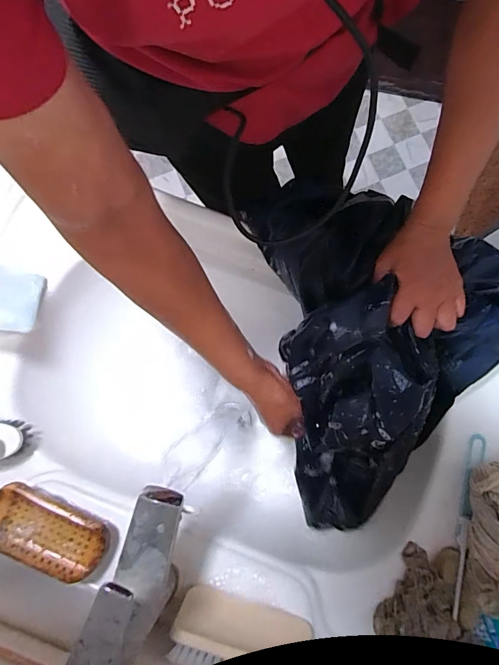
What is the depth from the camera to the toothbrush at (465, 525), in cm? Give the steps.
Edges: (481, 435), (452, 617)
Real size parallel to the image plane ≈ 21.5 cm
Size in pixels = √((481 - 452)² + (617 - 435)²) = 184 px
Focal length ≈ 400 px
Depth = focal length · real size / size in pixels = 400 · 21.5 / 184 = 46.7 cm
